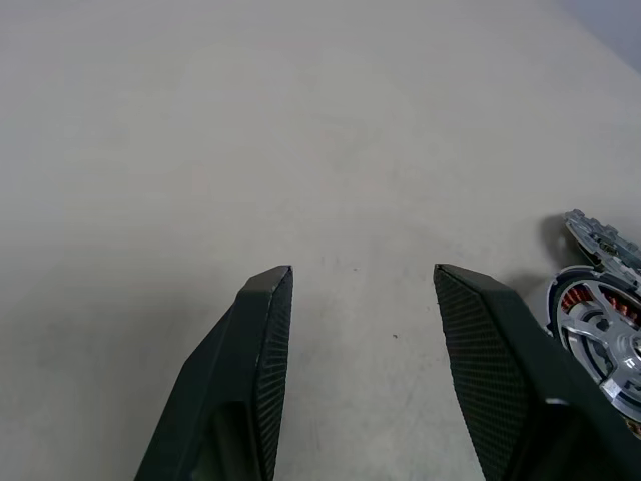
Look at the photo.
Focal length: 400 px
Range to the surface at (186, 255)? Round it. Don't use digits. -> sixteen centimetres
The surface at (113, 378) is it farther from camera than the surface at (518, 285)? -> no
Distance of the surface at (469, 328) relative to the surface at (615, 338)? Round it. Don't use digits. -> fifteen centimetres
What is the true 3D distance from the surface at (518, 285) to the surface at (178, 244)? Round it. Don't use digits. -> seventeen centimetres
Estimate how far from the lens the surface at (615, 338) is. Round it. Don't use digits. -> eighteen centimetres
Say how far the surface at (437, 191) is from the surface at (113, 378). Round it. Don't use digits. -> nineteen centimetres
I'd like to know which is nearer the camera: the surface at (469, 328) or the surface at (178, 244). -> the surface at (469, 328)
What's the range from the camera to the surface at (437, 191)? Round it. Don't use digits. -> twenty-three centimetres
